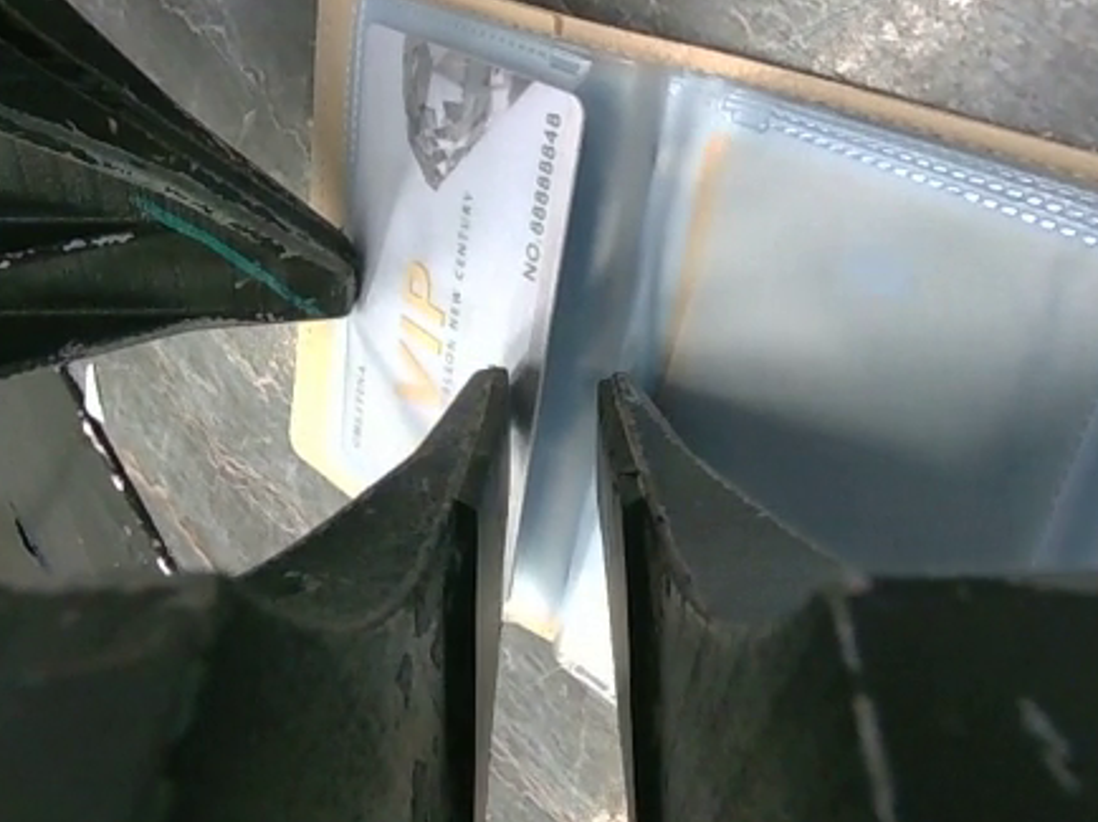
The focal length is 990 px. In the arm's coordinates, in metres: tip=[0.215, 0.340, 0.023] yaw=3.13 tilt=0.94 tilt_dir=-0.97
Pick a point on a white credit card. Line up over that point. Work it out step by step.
White credit card: at (464, 147)
Spot straight below the gripper: (569, 386)
Error right in the image ≈ -0.018 m
Error up in the image ≈ 0.037 m
Image right, in the arm's axes = (cos(yaw), sin(yaw)) = (cos(3.13), sin(3.13)) = (-1.000, 0.012)
Image up, in the arm's axes = (-sin(yaw), cos(yaw)) = (-0.012, -1.000)
Move = error right * image right + error up * image up = -0.018 * (-1.000, 0.012) + 0.037 * (-0.012, -1.000) = (0.018, -0.037) m
Target = tip + move = (0.215, 0.340) + (0.018, -0.037) = (0.233, 0.303) m
Length of the move = sqrt(0.018^2 + (-0.037)^2) = 0.041 m
Lined up already (within 0.02 m)? 0.041 >= 0.02, so no
